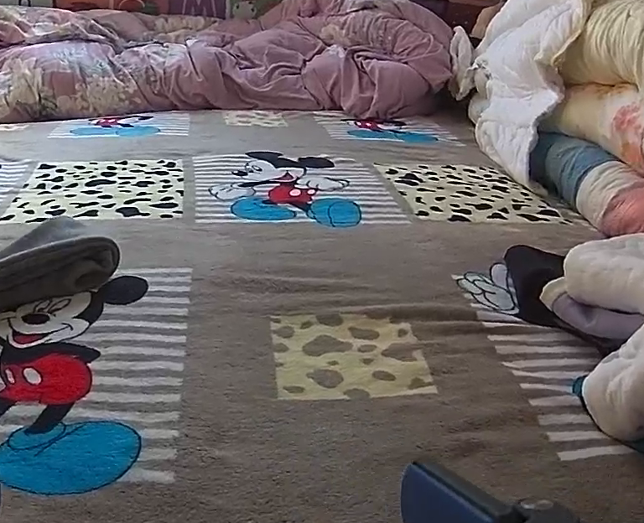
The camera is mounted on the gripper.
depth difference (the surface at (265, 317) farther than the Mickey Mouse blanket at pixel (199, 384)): 0.108m
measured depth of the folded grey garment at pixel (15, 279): 0.570m
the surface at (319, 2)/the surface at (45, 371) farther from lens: the surface at (319, 2)
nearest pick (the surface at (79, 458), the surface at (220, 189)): the surface at (79, 458)
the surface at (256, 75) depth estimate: 1.507m
